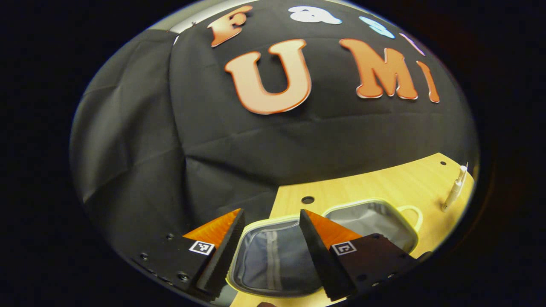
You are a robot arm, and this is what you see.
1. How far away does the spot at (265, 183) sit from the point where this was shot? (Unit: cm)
68.9 centimetres
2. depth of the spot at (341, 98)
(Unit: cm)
42.1 centimetres
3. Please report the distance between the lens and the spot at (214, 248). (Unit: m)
0.063 metres
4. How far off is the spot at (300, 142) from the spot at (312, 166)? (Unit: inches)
5.5 inches
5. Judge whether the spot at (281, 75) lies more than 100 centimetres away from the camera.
no
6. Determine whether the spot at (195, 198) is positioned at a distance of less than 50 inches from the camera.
yes
